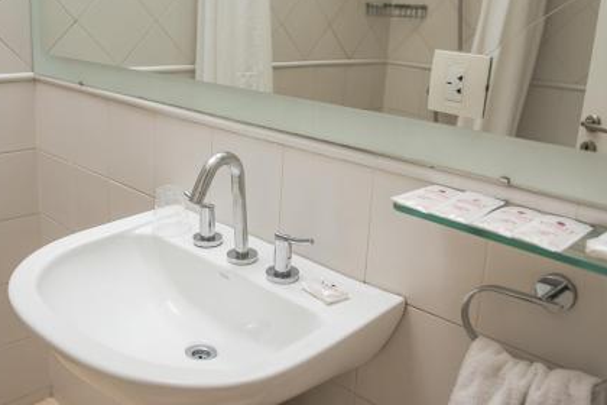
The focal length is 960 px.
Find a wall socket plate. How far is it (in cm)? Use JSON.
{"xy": [458, 83], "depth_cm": 145.9}
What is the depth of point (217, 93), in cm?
185.6
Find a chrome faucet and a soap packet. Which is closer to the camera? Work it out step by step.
Chrome faucet: pixel (236, 200), depth ≈ 167.8 cm
Soap packet: pixel (552, 232), depth ≈ 128.3 cm
Compare the depths: 128.3 < 167.8
Answer: soap packet
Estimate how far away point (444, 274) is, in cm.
148.5
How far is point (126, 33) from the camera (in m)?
2.13
